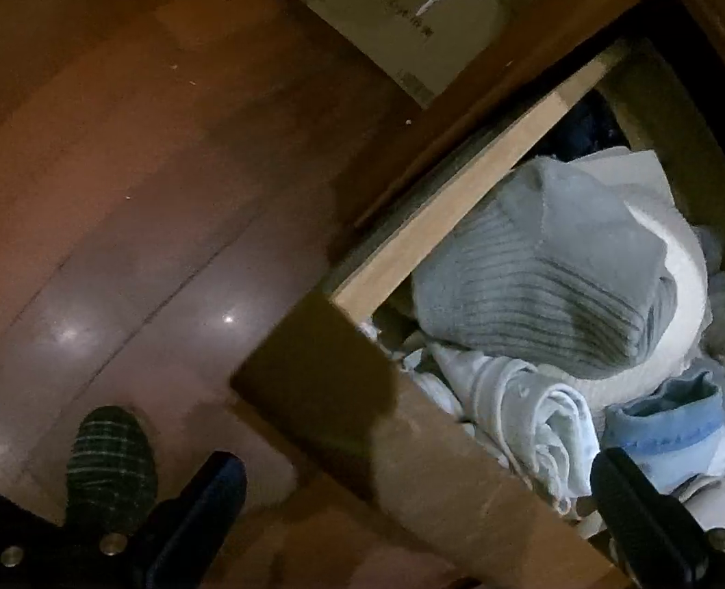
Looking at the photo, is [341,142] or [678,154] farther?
[341,142]

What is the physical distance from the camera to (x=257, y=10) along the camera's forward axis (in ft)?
1.690

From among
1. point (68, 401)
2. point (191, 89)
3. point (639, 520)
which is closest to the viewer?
point (639, 520)

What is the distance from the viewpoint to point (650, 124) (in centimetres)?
22.9

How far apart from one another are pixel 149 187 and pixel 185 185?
0.045 metres

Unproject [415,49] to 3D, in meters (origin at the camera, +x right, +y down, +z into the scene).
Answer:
(0.050, -0.269, 0.404)

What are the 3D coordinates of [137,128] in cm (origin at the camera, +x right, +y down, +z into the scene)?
(-28.4, -20.8, 44.5)

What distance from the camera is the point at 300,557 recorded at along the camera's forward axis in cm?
42.2

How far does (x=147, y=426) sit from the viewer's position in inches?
15.84

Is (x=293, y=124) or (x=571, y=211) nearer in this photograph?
(x=571, y=211)

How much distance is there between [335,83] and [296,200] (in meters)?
0.187

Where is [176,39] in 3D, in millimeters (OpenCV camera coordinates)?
(-271, -360, 475)

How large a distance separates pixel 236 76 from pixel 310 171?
177mm

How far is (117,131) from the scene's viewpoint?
0.437 m

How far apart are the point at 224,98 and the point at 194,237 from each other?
0.622 ft

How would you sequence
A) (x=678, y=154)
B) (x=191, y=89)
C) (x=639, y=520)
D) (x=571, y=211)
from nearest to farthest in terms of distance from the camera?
(x=639, y=520)
(x=571, y=211)
(x=678, y=154)
(x=191, y=89)

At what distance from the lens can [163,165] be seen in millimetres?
449

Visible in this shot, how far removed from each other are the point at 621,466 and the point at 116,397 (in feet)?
1.523

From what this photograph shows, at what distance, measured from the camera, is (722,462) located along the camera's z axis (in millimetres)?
178

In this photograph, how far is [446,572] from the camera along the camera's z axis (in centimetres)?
46.8

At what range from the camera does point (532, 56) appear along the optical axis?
0.165 meters

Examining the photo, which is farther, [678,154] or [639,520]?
[678,154]

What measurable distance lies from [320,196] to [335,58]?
223 mm
